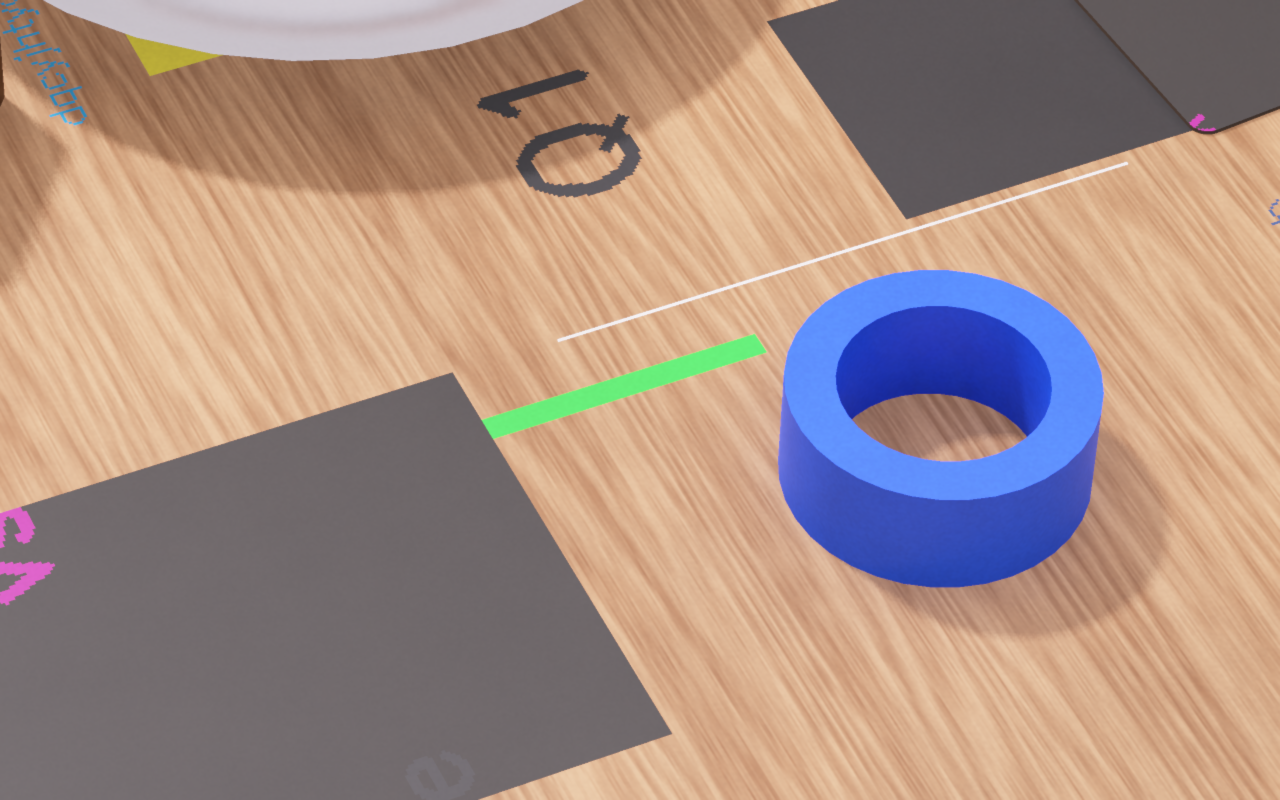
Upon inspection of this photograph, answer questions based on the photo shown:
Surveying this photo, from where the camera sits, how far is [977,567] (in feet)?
2.626

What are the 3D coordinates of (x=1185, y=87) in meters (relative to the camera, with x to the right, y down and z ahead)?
(0.088, -0.050, 0.878)

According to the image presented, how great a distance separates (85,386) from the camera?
0.826 m

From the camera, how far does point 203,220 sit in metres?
0.852

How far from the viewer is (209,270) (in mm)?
844

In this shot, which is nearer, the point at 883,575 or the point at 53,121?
the point at 883,575

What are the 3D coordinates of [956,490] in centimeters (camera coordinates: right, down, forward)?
(4.6, 1.3, 79.0)

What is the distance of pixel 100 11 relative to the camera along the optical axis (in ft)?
2.801

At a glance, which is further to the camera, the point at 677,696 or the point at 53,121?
the point at 53,121

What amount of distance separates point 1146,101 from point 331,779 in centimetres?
19.1

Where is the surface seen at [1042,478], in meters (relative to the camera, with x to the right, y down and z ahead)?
(0.058, 0.011, 0.792)

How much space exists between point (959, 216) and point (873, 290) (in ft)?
0.143

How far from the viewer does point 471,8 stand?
86.1 cm

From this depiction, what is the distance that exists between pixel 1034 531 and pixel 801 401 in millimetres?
39

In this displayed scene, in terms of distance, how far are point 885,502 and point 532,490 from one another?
0.184 feet

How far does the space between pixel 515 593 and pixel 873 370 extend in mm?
67

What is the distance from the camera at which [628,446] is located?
0.821m

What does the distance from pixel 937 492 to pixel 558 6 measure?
116mm

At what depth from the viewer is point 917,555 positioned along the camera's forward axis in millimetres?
798

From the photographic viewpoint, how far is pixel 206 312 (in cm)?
83.8

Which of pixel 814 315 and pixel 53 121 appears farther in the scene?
pixel 53 121
